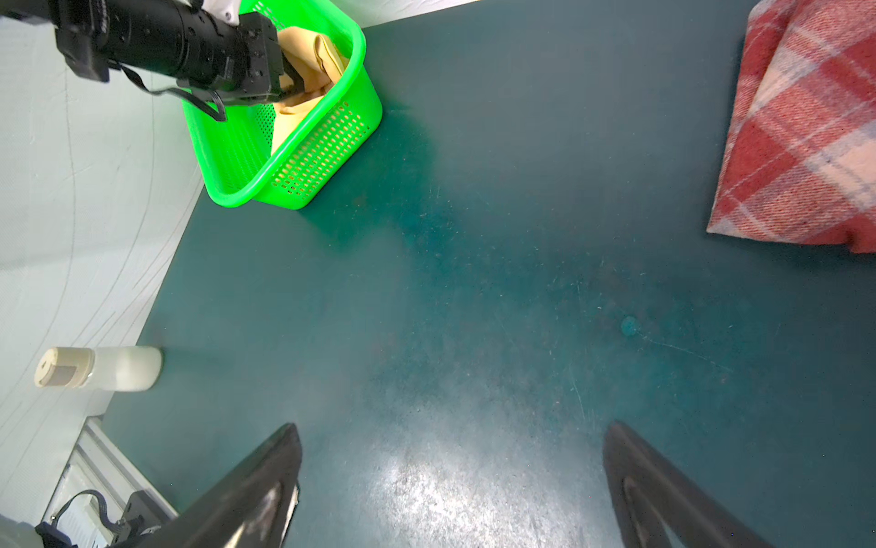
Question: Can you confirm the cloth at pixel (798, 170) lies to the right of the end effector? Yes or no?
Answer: yes

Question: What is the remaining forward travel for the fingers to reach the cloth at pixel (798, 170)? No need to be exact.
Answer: Close to 15 cm.

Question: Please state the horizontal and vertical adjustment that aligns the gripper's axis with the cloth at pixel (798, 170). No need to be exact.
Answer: The gripper should go 24 cm to the right and 5 cm up.

